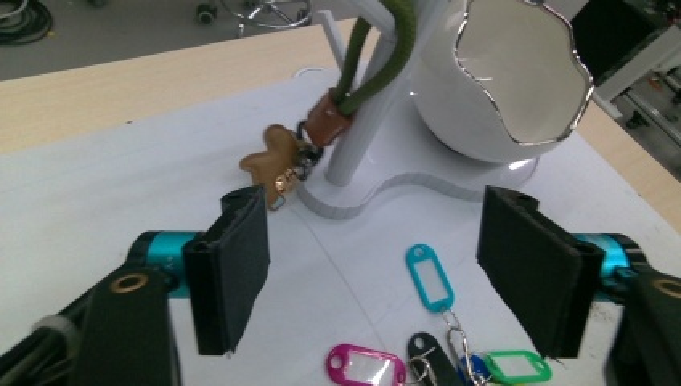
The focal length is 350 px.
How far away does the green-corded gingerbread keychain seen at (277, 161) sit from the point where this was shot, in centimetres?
The green-corded gingerbread keychain seen at (277, 161) sits about 23.0 cm away.
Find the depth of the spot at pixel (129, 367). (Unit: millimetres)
That's 47 mm.
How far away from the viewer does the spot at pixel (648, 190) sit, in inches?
The camera is 15.2 in from the spot at pixel (648, 190).
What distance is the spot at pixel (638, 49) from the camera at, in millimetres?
The camera is 1458 mm from the spot at pixel (638, 49).
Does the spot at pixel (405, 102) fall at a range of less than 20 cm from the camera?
no
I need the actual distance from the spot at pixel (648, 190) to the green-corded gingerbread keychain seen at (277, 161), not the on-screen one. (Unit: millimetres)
Straight line: 417 mm.
